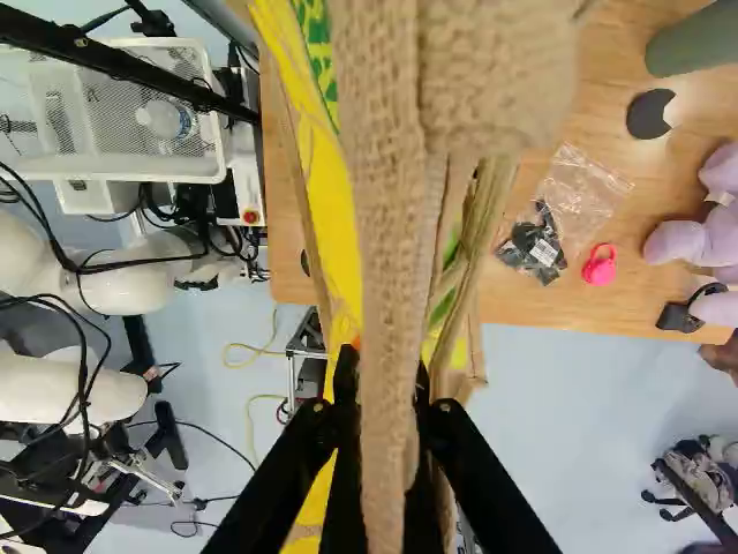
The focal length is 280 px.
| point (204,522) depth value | 82.4 in. |
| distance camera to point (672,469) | 66.1 in. |
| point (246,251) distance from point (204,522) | 98.2 in. |
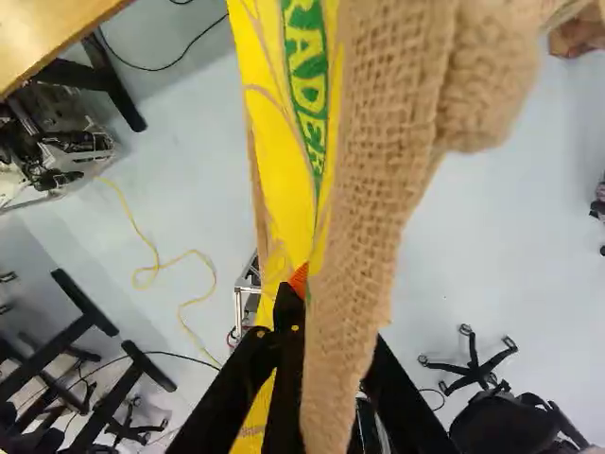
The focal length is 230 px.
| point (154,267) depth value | 55.4 in. |
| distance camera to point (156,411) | 78.4 in. |
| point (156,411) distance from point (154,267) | 60.9 in. |
